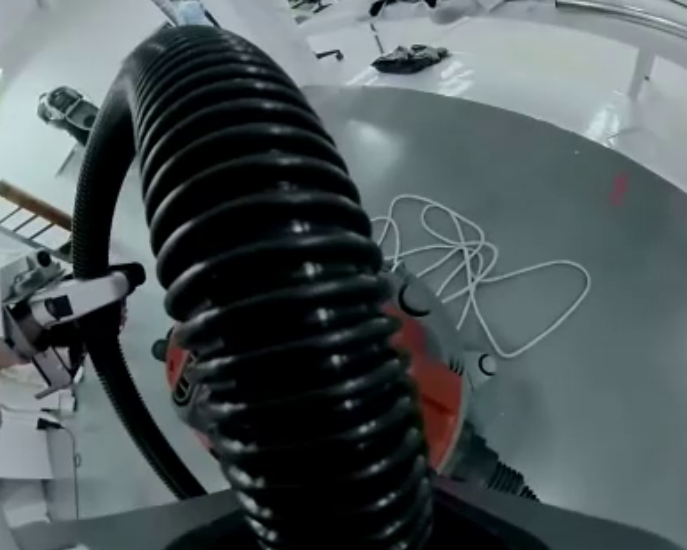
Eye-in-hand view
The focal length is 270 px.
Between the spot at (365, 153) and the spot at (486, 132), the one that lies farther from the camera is the spot at (365, 153).
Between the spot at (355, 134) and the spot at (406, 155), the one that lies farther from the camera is the spot at (355, 134).
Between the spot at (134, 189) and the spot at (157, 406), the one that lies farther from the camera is the spot at (134, 189).
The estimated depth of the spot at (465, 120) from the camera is 82.8 centimetres.
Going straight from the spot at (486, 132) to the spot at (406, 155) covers 26.0 centimetres.
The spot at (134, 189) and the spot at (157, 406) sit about 241.9 centimetres from each other.
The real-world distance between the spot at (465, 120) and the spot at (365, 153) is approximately 34.8 centimetres.
